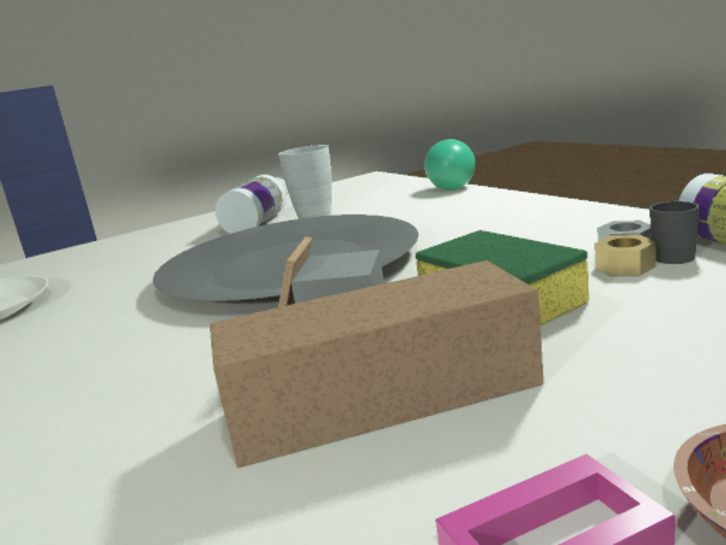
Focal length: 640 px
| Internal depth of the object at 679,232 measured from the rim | 3.5cm |
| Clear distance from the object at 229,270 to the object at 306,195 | 2.2cm |
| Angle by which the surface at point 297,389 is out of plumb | 0 degrees |
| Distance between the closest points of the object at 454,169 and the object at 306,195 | 13.4cm |
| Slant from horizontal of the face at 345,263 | 0 degrees |
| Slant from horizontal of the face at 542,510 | 90 degrees |
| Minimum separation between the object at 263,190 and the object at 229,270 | 2.7cm |
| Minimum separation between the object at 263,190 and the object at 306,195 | 2.9cm |
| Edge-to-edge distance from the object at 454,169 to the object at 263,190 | 18.8cm |
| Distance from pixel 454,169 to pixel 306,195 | 19.6cm |
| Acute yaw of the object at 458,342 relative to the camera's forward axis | 78 degrees |
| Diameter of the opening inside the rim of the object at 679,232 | 3.1cm |
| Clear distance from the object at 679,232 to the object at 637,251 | 0.5cm |
